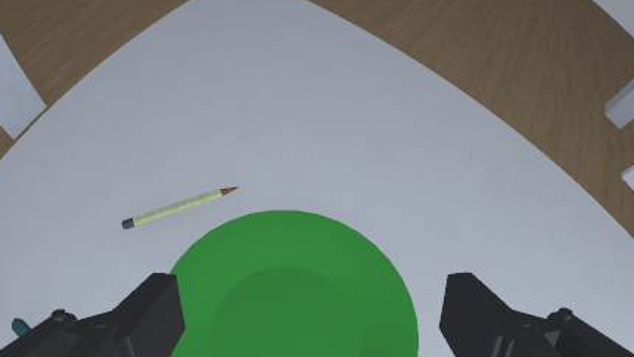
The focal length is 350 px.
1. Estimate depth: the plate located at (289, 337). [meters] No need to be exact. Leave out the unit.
0.32
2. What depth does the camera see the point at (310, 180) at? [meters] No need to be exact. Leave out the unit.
0.41
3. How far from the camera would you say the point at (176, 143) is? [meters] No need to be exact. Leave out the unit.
0.40
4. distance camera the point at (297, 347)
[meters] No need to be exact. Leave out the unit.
0.32
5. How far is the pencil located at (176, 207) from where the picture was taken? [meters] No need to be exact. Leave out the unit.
0.36
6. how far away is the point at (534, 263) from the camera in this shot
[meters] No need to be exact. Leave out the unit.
0.41
